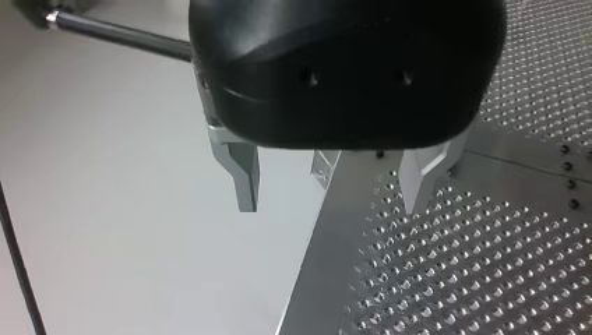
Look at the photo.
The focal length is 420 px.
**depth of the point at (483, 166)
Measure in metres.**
0.486m.

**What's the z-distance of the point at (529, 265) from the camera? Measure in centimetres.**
It's roughly 40.1cm from the lens.

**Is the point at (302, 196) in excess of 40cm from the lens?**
Yes

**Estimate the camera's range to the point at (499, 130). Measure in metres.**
Estimated at 0.531m.

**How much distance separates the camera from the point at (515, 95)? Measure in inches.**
I'd say 23.0in.

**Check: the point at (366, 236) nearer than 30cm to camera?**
No

